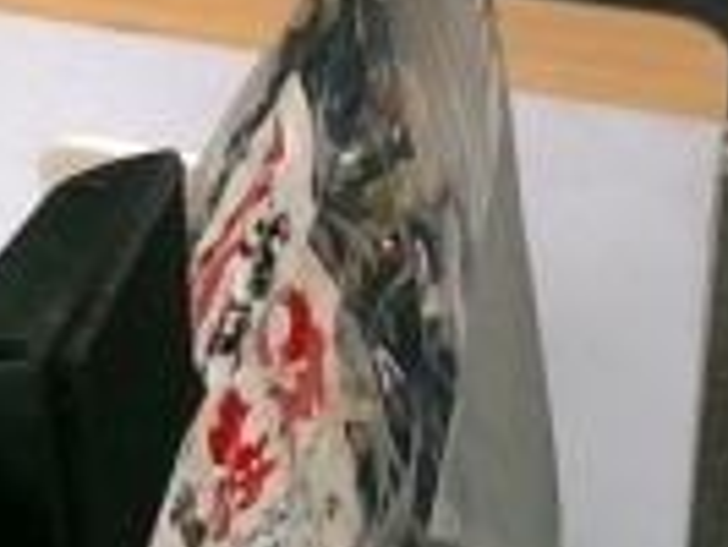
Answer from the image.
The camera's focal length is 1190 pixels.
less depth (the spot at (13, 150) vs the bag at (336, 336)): The bag at (336, 336).
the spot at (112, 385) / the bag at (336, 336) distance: 4.2 inches.
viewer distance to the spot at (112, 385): 3.1 inches.
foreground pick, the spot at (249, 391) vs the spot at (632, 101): The spot at (249, 391).
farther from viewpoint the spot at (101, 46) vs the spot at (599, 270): The spot at (101, 46).
